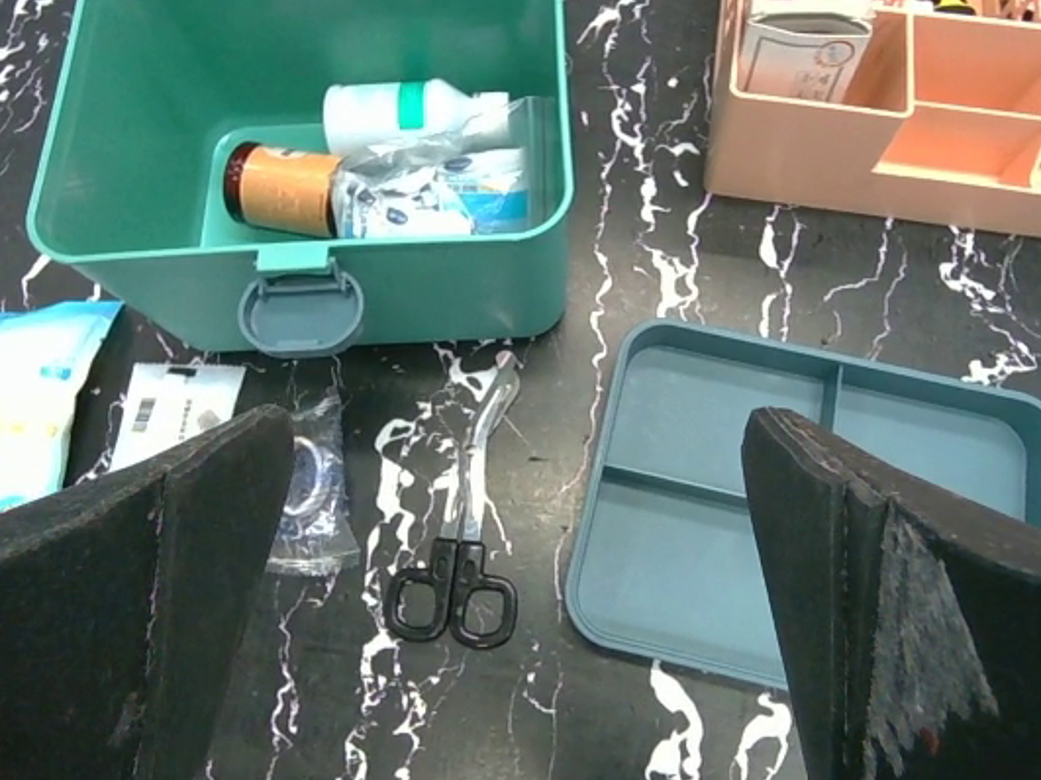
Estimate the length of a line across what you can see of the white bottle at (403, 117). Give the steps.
Physical span ≈ 9.7 cm
Edges: (324, 121), (506, 112)
Span in pixels = √((506 - 324)² + (121 - 112)²) = 182 px
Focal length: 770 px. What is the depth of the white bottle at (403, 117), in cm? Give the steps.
Distance = focal length · physical span / span in pixels = 770 · 9.7 / 182 = 41.0 cm
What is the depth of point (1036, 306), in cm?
41.2
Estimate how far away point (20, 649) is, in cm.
7.1
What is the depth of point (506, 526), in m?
0.377
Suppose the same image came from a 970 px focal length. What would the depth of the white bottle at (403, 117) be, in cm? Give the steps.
Distance = focal length · physical span / span in pixels = 970 · 9.7 / 182 = 51.7 cm
